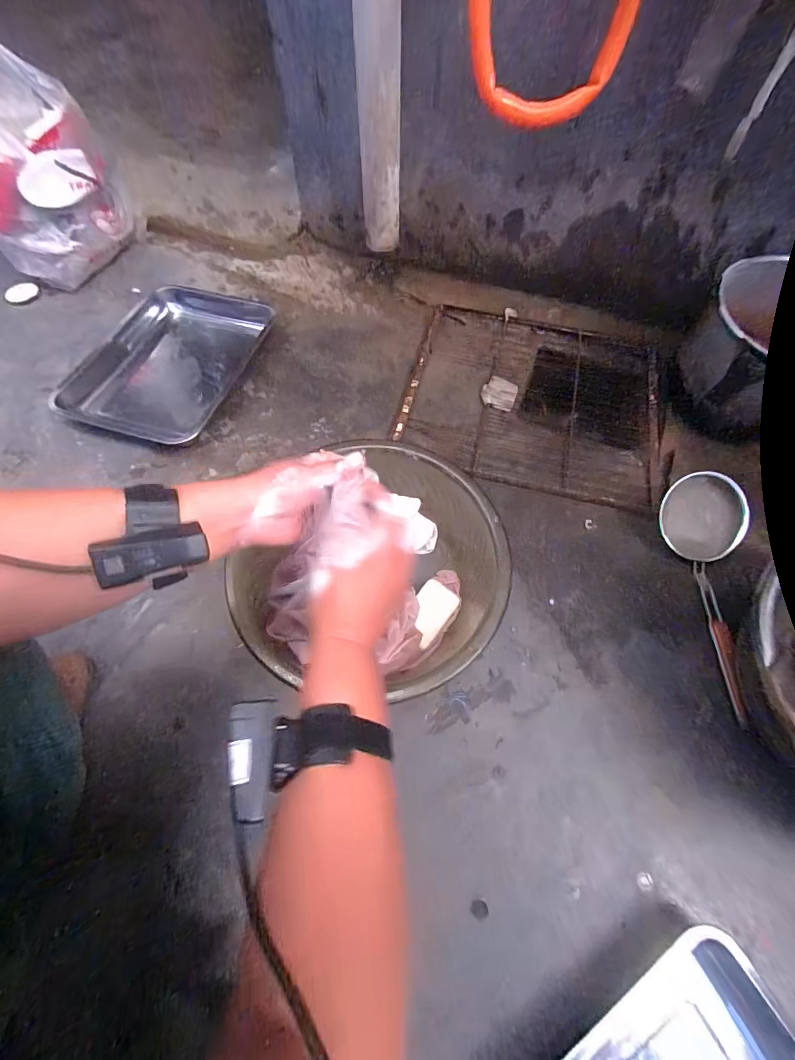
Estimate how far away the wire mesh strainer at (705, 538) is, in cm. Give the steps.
Edges: (734, 481), (734, 717)
Real size ≈ 33.5 cm
Apparent size = 717 - 481 = 236 px
Focal length ≈ 390 px
Distance from the camera = focal length * real size / apparent size = 390 * 33.5 / 236 = 55.4 cm
